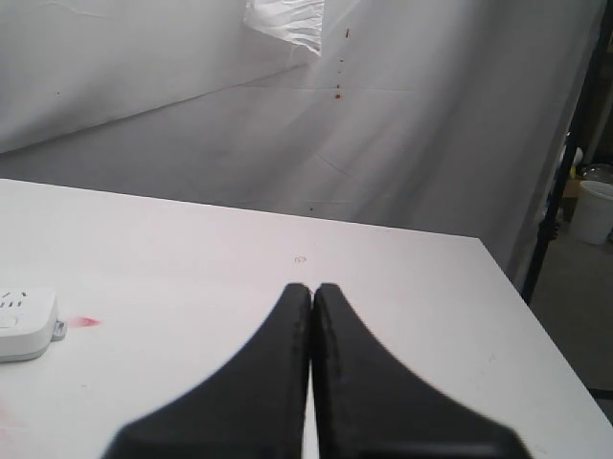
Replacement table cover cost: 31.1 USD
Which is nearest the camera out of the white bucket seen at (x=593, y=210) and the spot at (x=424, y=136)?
The spot at (x=424, y=136).
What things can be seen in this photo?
There is a white table with a small white box-like object on it, a grey sheet behind it, a white bucket in the background, and the dark gripper at the bottom.
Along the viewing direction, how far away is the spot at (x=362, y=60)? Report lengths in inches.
37.6 in.
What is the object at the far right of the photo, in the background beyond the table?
It is a white bucket.
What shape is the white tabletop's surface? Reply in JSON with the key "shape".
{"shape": "rectangular"}
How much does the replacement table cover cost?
The replacement table cover costs 31.1 USD.
